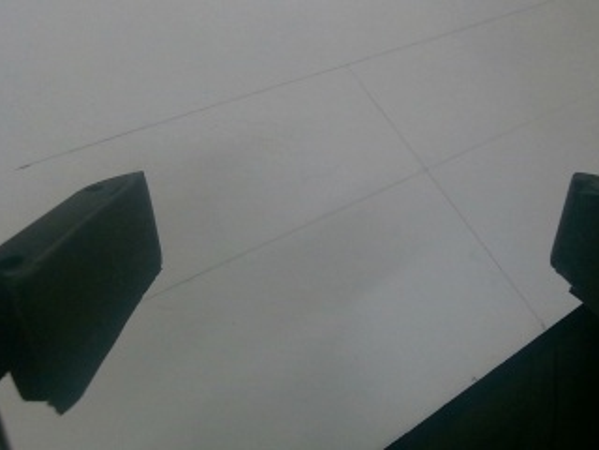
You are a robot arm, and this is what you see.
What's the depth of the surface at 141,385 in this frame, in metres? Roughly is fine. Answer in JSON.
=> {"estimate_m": 0.17}
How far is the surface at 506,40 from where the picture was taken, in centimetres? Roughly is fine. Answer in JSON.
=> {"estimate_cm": 30}
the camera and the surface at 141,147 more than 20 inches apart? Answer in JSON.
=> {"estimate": false}
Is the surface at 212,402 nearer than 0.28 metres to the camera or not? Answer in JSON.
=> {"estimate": true}
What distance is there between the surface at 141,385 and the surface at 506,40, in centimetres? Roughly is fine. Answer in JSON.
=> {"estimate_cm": 33}
